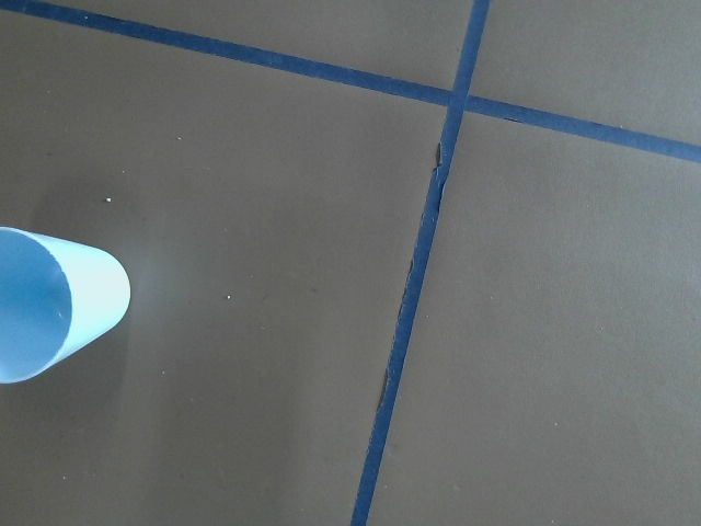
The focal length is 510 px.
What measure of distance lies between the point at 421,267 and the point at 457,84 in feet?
0.39

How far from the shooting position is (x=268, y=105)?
0.32 m

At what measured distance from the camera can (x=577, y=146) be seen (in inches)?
12.55

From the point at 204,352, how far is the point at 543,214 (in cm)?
23.5

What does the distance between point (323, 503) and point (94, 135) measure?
11.03 inches

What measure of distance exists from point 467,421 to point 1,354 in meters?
0.27

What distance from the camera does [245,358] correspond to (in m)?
0.33

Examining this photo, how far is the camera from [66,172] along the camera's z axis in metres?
0.33

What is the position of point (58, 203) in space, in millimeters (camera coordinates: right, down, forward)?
(-190, -38, 327)

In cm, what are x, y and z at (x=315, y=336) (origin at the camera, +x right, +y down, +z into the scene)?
(-2.3, 4.9, 32.6)

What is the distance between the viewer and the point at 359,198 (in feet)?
1.06

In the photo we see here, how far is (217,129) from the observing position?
32.3 cm

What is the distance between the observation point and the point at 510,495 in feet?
1.07

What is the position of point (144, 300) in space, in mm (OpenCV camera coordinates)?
(-135, 26, 328)

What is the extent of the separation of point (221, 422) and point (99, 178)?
177 millimetres

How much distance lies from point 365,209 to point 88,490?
25.9 cm

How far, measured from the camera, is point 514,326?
0.32m

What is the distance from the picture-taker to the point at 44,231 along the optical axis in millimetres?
328
